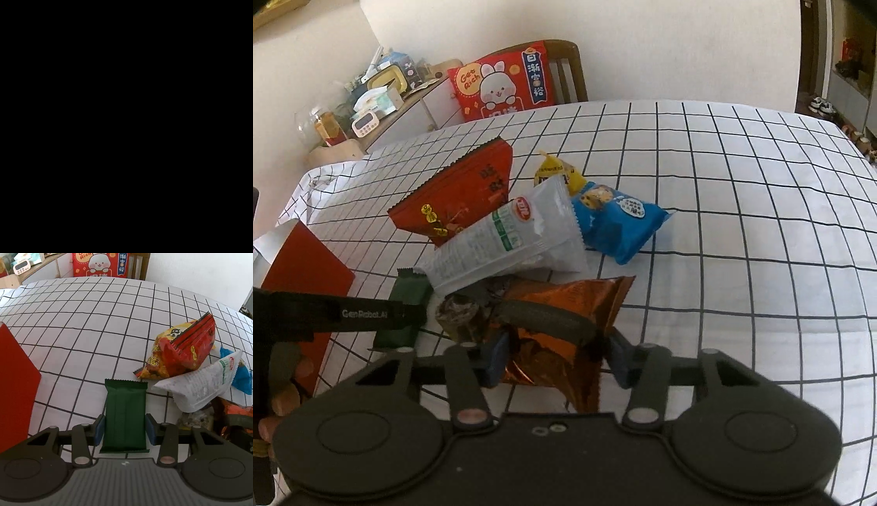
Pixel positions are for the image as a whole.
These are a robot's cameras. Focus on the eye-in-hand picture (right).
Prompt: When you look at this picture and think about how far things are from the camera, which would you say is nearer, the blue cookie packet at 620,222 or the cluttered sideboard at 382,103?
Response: The blue cookie packet

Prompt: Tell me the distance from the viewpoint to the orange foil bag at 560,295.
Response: 14.2 centimetres

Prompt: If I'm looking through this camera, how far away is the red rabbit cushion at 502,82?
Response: 81.0 centimetres

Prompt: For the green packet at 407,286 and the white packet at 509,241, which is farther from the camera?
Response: The green packet

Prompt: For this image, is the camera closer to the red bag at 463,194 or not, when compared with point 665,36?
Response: Yes

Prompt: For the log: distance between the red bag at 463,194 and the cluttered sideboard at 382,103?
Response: 76.7 centimetres

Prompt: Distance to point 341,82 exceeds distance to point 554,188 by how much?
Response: 43.9 centimetres

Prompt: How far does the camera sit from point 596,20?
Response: 69.0 centimetres

